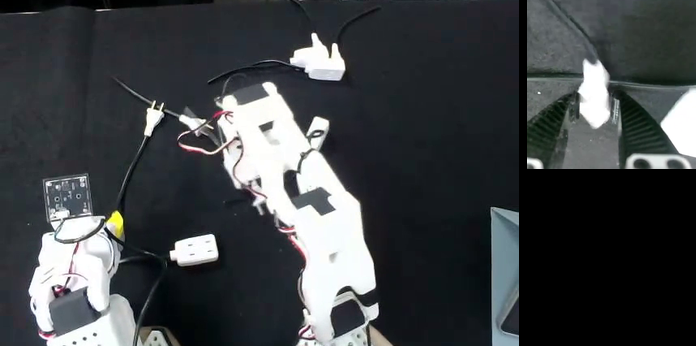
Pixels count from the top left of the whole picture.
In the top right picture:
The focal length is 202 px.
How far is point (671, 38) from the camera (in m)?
0.099
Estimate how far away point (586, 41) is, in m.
0.102
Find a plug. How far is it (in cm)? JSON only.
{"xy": [595, 86], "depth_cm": 11.6}
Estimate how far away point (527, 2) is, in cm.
8.9
